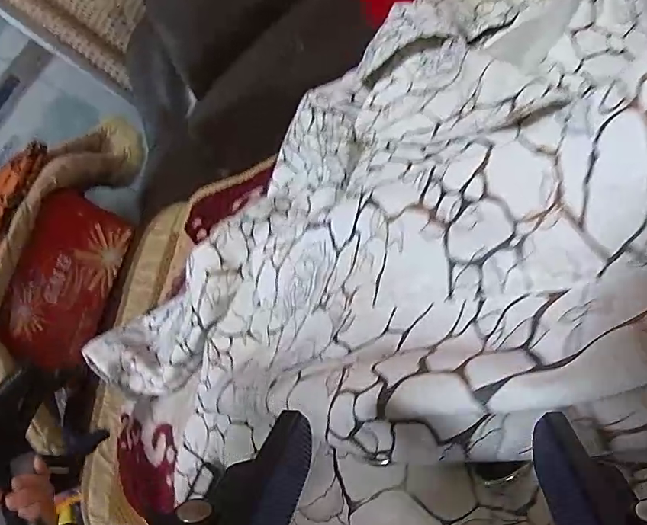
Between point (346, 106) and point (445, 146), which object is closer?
point (445, 146)

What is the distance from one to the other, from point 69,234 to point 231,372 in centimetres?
54.2

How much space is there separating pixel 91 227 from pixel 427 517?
2.373 ft

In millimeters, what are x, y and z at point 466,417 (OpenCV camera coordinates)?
(41, 46, 128)

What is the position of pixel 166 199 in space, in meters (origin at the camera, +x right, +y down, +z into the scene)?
(-0.286, -0.115, 0.813)

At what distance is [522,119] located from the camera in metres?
0.20

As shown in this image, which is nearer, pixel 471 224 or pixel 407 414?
pixel 407 414

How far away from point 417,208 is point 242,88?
20.27 inches

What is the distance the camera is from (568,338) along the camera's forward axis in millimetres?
118

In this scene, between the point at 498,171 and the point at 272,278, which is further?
the point at 272,278

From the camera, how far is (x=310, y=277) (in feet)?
0.86

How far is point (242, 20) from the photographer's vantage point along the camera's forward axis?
0.61m

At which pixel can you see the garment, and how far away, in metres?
(600, 184), 0.147 metres

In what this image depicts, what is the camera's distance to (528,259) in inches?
6.11

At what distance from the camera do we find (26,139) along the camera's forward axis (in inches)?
36.98

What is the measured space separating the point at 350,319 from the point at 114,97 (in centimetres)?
113.5

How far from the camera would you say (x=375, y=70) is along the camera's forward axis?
34.2 cm

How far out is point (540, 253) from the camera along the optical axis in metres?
0.15
